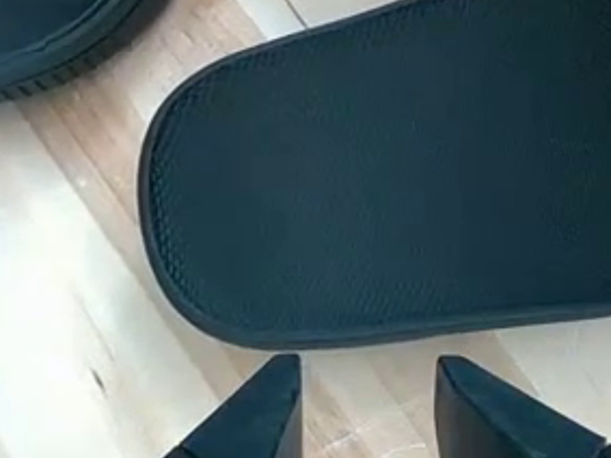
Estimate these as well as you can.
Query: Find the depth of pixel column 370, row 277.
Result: Pixel column 370, row 277 is at a depth of 6.6 in.
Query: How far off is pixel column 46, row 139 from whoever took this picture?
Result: The image puts pixel column 46, row 139 at a depth of 8.8 in.
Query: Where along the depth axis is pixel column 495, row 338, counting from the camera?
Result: The camera's distance to pixel column 495, row 338 comes out to 7.1 in.
